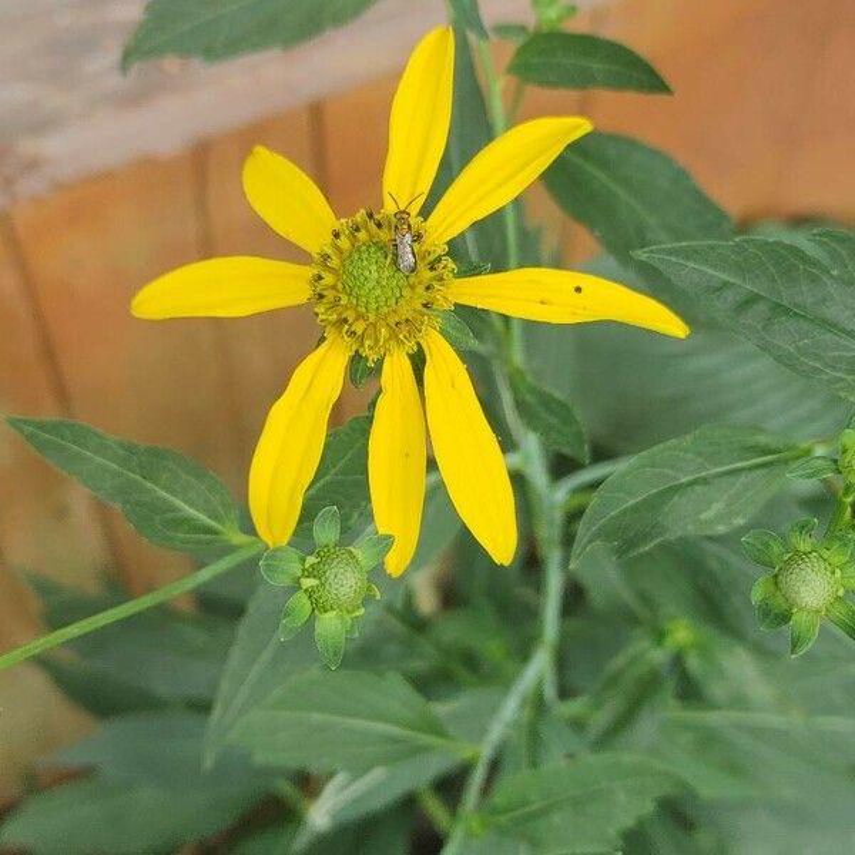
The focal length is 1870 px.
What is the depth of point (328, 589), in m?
0.23
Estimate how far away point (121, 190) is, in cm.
33.7
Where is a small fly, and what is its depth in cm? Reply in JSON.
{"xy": [405, 237], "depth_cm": 24.5}
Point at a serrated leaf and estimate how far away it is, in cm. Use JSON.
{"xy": [141, 483], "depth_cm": 25.0}
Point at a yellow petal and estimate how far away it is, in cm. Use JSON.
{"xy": [563, 299], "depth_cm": 23.4}
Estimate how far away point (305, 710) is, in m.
0.30
